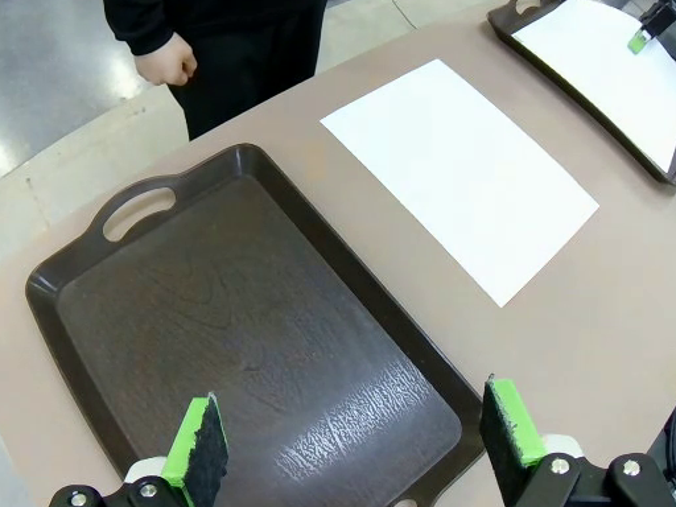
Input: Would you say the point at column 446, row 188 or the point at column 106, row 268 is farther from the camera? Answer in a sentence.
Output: As for the point at column 446, row 188 and the point at column 106, row 268, the farther away is the point at column 446, row 188.
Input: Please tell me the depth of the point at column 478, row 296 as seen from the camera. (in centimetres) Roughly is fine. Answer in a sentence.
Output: Seen from the camera, the point at column 478, row 296 lies at a depth of 47 cm.
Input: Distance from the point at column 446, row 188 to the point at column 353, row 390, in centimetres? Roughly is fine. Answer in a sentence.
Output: The point at column 353, row 390 and the point at column 446, row 188 sit about 25 cm from each other.
